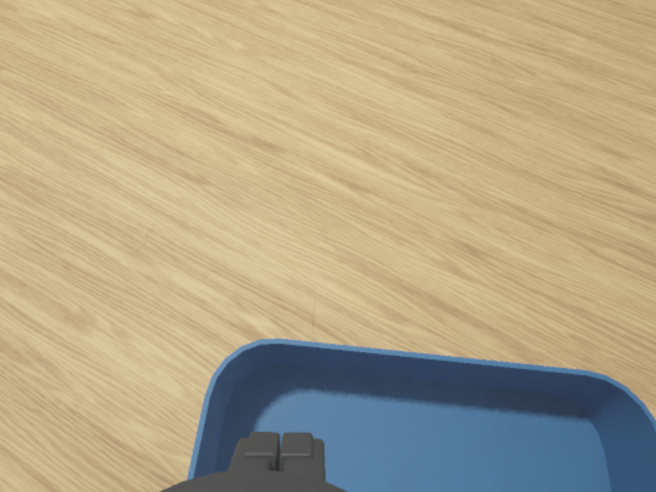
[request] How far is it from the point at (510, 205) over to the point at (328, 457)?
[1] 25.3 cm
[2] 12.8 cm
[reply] 1
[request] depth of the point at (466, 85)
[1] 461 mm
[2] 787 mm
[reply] 1
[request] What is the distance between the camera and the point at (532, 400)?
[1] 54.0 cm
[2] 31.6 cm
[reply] 2
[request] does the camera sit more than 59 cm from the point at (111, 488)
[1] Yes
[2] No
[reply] 2
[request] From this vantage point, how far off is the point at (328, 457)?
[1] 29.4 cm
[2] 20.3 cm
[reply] 1
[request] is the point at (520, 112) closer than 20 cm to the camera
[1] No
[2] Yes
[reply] 1
